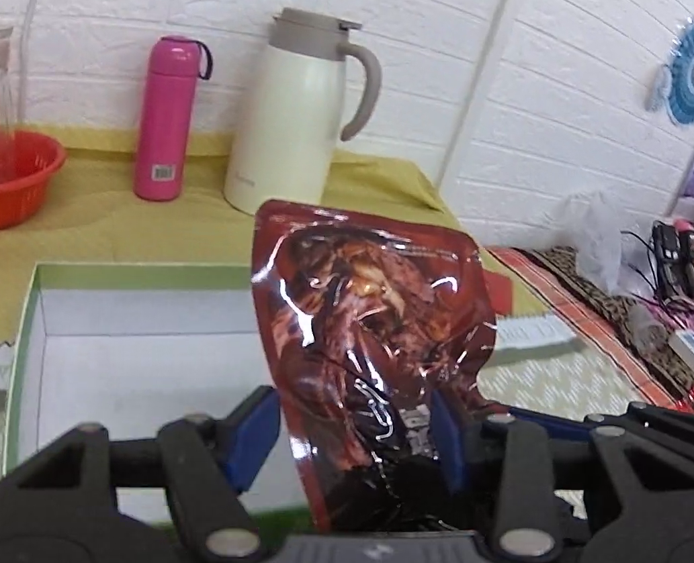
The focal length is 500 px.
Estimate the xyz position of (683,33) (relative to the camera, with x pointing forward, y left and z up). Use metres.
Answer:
(0.857, -0.766, 0.577)

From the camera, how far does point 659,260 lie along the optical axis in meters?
0.970

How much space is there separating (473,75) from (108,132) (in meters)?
0.564

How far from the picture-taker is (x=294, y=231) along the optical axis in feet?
0.629

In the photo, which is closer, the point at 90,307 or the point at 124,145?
the point at 90,307

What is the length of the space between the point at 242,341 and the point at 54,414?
16.7 cm

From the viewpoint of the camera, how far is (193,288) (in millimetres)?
373

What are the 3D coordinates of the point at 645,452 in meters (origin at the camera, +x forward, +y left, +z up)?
(0.081, -0.058, -0.034)

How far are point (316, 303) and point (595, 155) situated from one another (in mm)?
1003

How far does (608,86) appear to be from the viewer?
0.868m

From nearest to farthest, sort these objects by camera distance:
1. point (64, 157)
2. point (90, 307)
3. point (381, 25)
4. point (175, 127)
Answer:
1. point (90, 307)
2. point (64, 157)
3. point (175, 127)
4. point (381, 25)

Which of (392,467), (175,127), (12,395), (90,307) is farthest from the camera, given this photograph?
(175,127)

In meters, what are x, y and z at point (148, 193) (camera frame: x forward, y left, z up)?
(0.578, 0.246, 0.107)

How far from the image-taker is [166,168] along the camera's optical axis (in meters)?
0.571

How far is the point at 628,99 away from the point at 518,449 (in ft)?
3.573

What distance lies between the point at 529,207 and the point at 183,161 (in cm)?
70.0

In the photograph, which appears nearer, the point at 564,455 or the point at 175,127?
the point at 564,455

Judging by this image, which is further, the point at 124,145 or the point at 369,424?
the point at 124,145

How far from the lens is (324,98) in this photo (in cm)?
56.4

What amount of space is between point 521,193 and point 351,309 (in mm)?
855

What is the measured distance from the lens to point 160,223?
1.791 ft

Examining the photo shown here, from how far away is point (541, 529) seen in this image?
0.199ft

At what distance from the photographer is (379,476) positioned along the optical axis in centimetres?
14.6
